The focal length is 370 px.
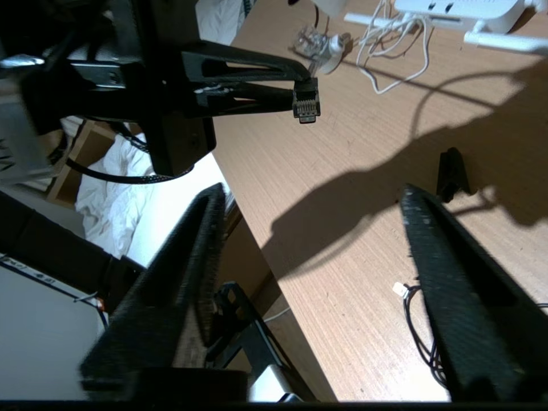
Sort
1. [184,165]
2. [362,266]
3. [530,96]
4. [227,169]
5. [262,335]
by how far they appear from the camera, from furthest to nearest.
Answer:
1. [227,169]
2. [262,335]
3. [362,266]
4. [530,96]
5. [184,165]

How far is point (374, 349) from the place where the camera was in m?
0.42

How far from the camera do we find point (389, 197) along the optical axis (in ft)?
1.56

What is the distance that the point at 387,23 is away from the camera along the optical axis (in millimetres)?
589

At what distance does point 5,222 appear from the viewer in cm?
40.2

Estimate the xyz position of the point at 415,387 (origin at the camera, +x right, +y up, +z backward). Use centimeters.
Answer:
(14.4, -18.6, -36.8)

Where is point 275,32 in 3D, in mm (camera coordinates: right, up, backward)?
(3, 428, -906)

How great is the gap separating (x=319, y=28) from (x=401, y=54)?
26.6cm

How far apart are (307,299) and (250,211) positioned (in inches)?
9.94

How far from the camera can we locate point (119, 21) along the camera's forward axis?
190 mm

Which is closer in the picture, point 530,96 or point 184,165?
point 184,165

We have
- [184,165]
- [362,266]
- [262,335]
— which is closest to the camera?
[184,165]

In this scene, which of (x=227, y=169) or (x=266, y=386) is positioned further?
(x=227, y=169)

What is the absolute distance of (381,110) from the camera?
541 millimetres

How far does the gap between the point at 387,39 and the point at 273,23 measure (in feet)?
1.47

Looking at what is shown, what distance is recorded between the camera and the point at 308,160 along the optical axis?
2.092 ft

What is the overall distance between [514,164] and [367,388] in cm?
28.9

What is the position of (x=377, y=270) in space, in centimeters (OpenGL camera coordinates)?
(12.8, -8.1, -45.3)

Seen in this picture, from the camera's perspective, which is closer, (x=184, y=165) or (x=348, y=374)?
(x=184, y=165)

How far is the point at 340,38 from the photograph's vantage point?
0.65 meters

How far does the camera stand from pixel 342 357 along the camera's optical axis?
1.471ft

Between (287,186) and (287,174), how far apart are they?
0.03m
